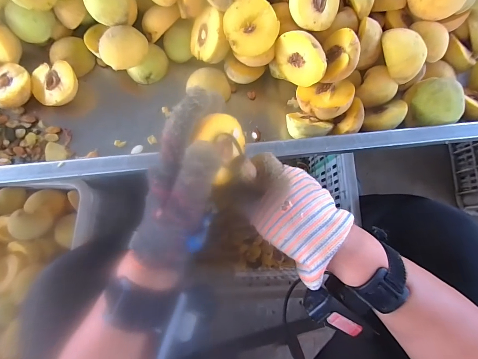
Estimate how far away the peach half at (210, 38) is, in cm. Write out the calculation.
Endpoints: (210, 6), (210, 64)
True size ≈ 8.2 cm
Size in pixels = 64 - 6 = 58 px
Focal length ≈ 270 px
Depth = focal length · true size / size in pixels = 270 · 8.2 / 58 = 38.2 cm
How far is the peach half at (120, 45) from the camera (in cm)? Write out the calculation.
Endpoints: (98, 47), (148, 47)
True size ≈ 7.2 cm
Size in pixels = 148 - 98 = 50 px
Depth = focal length · true size / size in pixels = 270 · 7.2 / 50 = 38.9 cm
